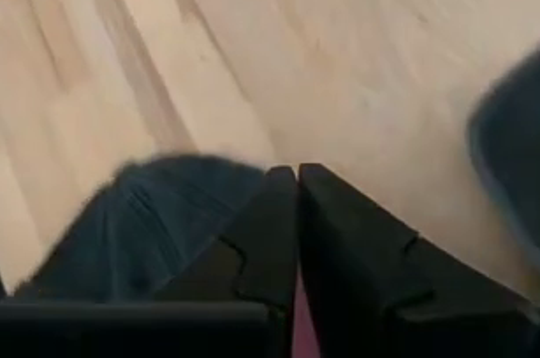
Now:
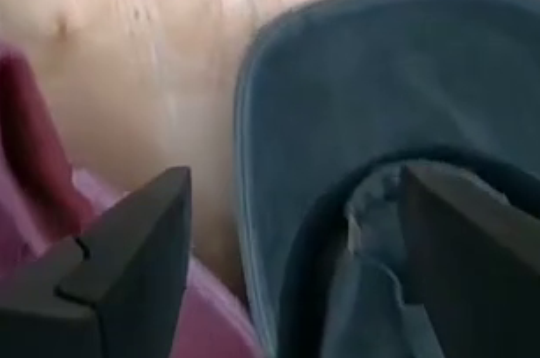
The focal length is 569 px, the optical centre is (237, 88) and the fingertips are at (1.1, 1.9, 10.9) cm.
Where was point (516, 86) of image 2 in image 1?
out of view
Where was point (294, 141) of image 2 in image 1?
out of view
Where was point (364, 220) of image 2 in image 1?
out of view
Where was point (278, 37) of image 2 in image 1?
[486, 114]
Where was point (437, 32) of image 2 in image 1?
out of view
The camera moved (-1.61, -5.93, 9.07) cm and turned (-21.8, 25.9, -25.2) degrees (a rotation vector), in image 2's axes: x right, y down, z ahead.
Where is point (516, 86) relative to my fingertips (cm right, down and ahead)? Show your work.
Match in image 1: out of view, so can't triangulate
Estimated depth ~ 24.8 cm
Right of the camera = (x - centre x) * depth / focal length = (516 - 237) * 24.8 / 569 = 12.2 cm
Down from the camera = (y - centre y) * depth / focal length = (86 - 88) * 24.8 / 569 = -0.1 cm
Offset = (right, down, depth) - fingertips = (12.2, -0.1, 24.8) - (1.1, 1.9, 10.9) = (11.1, -2.0, 13.9) cm
If I closed now, would that point be between the fingertips? no
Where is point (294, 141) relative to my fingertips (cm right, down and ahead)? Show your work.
Match in image 1: out of view, so can't triangulate
Estimated depth ~ 24.9 cm
Right of the camera = (x - centre x) * depth / focal length = (294 - 237) * 24.9 / 569 = 2.5 cm
Down from the camera = (y - centre y) * depth / focal length = (141 - 88) * 24.9 / 569 = 2.3 cm
Offset = (right, down, depth) - fingertips = (2.5, 2.3, 24.9) - (1.1, 1.9, 10.9) = (1.4, 0.4, 14.0) cm
If I closed now, would that point be between the fingertips? no
